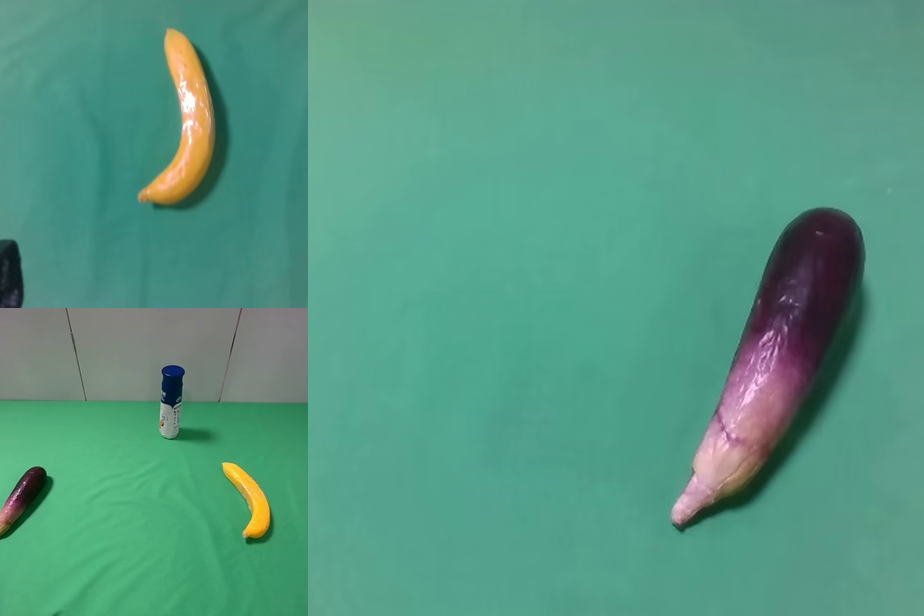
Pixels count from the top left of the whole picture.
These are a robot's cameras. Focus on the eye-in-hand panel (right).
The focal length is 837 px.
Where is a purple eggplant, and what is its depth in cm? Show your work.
Position in the image: (777, 357)
Edges: (734, 359), (810, 390)
Span in pixels = sqrt((810 - 734)**2 + (390 - 359)**2) = 82 px
Actual span ~ 3.4 cm
Distance = focal length * actual span / span in pixels = 837 * 3.4 / 82 = 34.7 cm
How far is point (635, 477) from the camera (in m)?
0.361
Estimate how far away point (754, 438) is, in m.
0.346
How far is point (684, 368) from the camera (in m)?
0.389
